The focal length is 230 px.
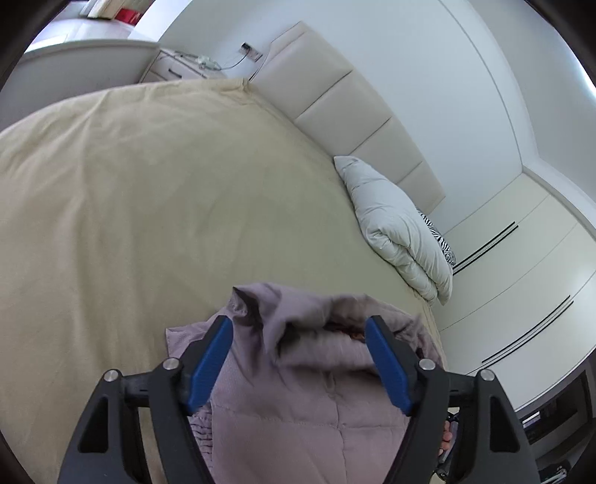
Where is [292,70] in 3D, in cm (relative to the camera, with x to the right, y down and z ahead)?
(-4.0, -116.3, 107.0)

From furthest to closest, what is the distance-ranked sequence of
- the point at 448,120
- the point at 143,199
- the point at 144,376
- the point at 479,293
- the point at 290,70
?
the point at 479,293 → the point at 448,120 → the point at 290,70 → the point at 143,199 → the point at 144,376

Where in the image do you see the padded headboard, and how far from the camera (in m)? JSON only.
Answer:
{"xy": [358, 112], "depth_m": 1.237}

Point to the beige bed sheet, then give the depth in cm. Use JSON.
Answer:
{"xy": [149, 209], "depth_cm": 21.9}

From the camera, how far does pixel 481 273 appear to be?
1526mm

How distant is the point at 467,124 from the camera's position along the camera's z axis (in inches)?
49.07

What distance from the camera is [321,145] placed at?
4.487 feet

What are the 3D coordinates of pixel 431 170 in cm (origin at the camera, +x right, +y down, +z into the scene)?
(105.2, -69.7, 150.0)

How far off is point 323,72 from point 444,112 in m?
0.985

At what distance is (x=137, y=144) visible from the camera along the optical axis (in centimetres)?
24.4

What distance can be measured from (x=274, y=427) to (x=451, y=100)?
6.808 ft

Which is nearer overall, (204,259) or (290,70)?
(204,259)

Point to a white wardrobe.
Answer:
(522, 261)

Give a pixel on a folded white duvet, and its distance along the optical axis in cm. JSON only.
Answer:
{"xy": [399, 223], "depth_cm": 85.0}

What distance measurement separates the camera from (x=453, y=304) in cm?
162.4

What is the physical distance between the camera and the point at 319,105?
1.206m

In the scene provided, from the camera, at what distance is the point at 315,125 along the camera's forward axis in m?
1.282

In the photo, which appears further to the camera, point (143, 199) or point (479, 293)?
point (479, 293)

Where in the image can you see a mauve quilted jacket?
(298,402)

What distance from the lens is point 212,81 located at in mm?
709

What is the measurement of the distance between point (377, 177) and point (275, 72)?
92.1 cm

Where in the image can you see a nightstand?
[175,67]

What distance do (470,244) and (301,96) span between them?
76.01 inches
